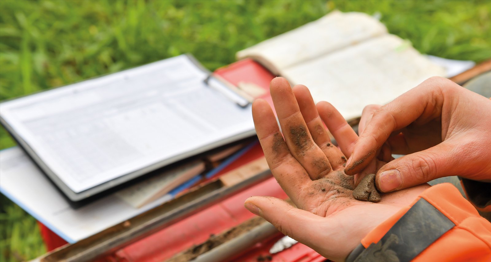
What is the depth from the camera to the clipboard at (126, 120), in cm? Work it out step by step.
Edge pixels: (28, 154), (242, 96)
Real size parallel to the image plane ≈ 23.8 cm
Size in pixels = √((242 - 28)² + (154 - 96)²) = 222 px
Focal length ≈ 1450 px
Depth = focal length · real size / size in pixels = 1450 · 23.8 / 222 = 155.5 cm
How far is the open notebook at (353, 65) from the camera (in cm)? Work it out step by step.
Edge pixels: (236, 54), (444, 73)
Real size parallel to the image plane ≈ 24.6 cm
Size in pixels = √((444 - 236)² + (73 - 54)²) = 209 px
Depth = focal length · real size / size in pixels = 1450 · 24.6 / 209 = 170.7 cm
